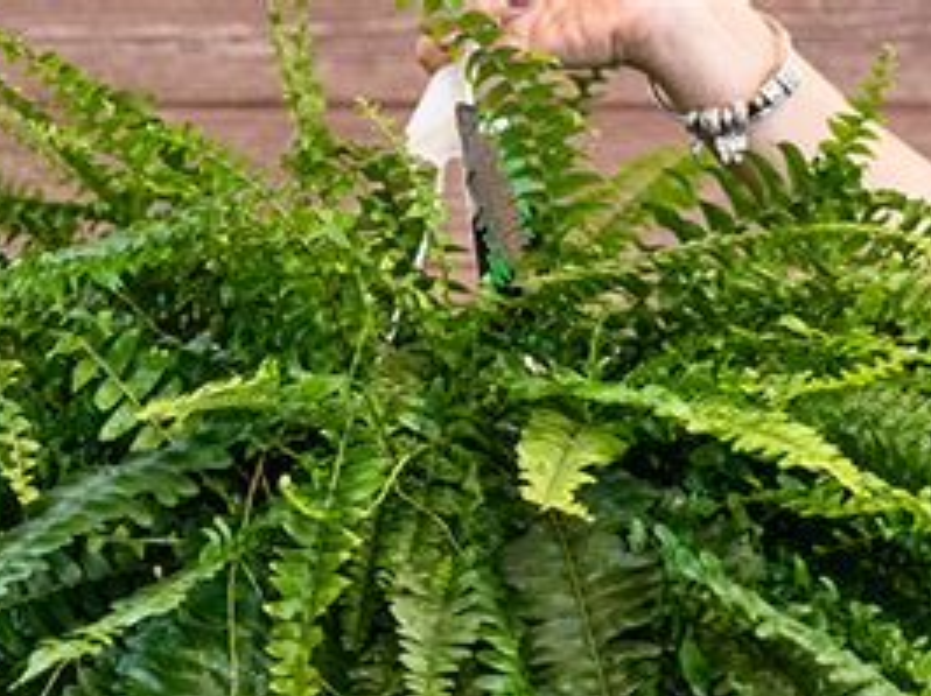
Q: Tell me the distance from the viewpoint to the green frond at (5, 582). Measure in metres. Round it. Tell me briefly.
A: Roughly 1.2 m from the viewpoint.
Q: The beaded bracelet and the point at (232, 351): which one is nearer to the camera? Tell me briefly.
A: The point at (232, 351) is the nearer one.
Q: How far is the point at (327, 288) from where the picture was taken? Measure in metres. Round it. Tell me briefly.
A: I'd estimate 1.2 m.
